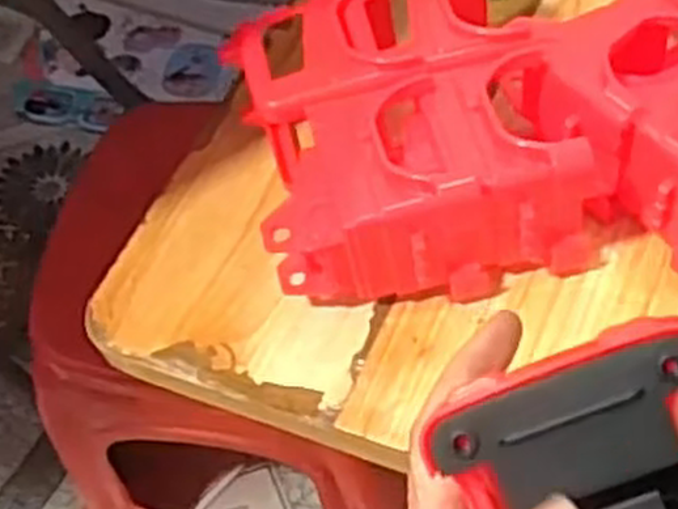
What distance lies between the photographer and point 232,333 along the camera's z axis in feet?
1.563

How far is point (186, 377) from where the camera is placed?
0.467 metres

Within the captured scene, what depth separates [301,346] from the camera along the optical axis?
0.467m

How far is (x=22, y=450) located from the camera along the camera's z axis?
1.051 metres

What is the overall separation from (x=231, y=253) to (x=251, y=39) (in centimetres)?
10.0

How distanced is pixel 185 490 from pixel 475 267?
606 millimetres

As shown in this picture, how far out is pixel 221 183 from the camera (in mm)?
523

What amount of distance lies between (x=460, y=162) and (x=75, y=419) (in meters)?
0.464

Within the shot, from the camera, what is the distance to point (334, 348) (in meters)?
0.463

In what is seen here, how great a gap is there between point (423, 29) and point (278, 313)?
0.480 ft

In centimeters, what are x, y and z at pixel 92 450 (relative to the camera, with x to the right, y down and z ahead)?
(-18.8, 15.2, 81.2)

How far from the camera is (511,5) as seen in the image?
1.864 ft

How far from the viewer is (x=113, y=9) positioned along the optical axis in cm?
137.5

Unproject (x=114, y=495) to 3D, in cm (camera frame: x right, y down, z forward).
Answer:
(-18.6, 20.2, 88.0)

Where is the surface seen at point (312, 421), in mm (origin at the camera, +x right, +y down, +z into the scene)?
(-11, 71, 439)

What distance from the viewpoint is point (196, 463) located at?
3.221ft
